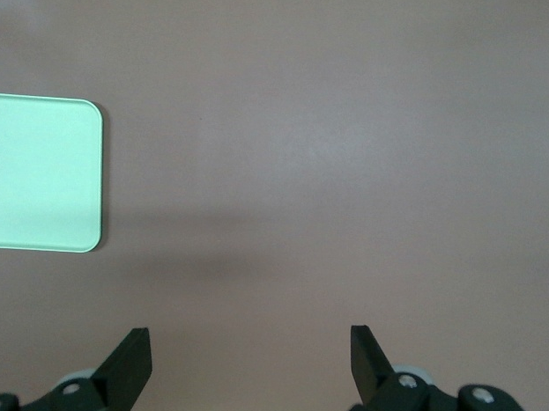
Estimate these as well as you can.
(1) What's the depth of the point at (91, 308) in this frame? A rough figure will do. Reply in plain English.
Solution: Approximately 62 cm.
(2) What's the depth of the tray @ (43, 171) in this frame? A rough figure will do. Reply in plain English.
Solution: Approximately 59 cm.
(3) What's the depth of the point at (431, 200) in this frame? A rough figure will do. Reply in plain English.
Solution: Approximately 61 cm.
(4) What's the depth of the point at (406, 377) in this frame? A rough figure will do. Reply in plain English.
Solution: Approximately 10 cm.
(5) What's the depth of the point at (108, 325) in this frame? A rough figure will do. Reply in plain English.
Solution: Approximately 62 cm.
